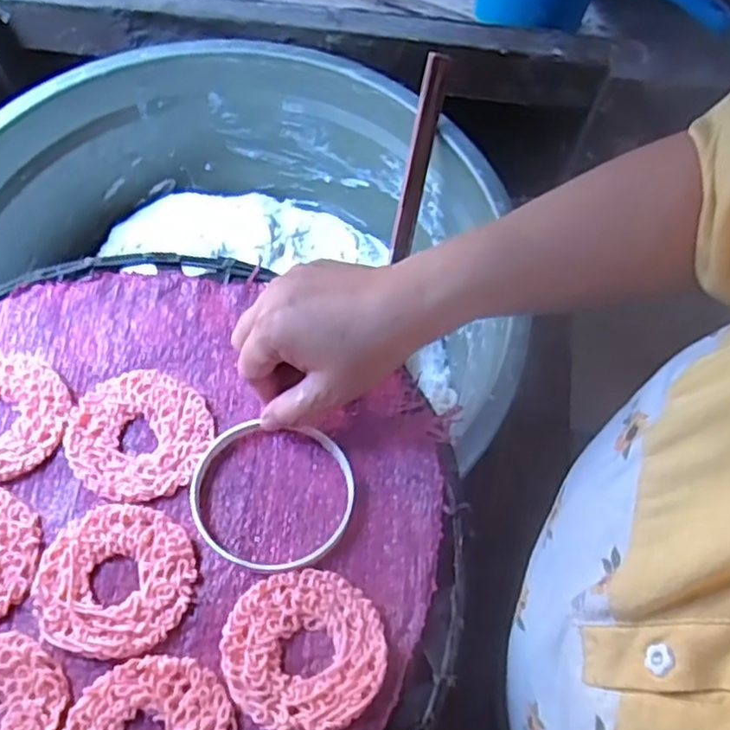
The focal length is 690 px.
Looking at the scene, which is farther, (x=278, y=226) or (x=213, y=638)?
(x=278, y=226)

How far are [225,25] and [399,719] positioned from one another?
507 millimetres

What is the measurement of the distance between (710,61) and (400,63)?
30.4cm

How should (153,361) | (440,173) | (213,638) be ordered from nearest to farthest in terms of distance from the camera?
(213,638), (153,361), (440,173)

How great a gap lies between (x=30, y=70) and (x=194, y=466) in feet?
1.37

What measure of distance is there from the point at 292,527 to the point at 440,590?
8.7 centimetres

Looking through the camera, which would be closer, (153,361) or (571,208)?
(571,208)

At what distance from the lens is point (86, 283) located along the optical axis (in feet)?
1.45

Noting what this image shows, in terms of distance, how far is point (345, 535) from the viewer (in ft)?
1.23

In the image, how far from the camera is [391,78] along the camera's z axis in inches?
21.57

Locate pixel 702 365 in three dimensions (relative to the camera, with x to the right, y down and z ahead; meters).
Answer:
(0.144, 0.001, 0.294)

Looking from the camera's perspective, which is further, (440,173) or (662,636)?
(440,173)

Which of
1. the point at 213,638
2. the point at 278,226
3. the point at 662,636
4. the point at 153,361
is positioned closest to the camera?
the point at 662,636

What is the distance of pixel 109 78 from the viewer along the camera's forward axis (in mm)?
543

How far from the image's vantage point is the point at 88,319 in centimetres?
43.3

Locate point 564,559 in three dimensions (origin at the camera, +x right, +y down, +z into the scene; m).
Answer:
(0.094, 0.093, 0.320)

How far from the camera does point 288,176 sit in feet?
2.09

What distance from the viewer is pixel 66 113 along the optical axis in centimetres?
54.2

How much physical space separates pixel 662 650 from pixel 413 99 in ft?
1.38

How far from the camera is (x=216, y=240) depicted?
584mm

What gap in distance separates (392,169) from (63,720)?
452mm

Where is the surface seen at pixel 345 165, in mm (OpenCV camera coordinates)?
(-17, -170, 608)

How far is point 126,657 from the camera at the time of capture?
0.34 m
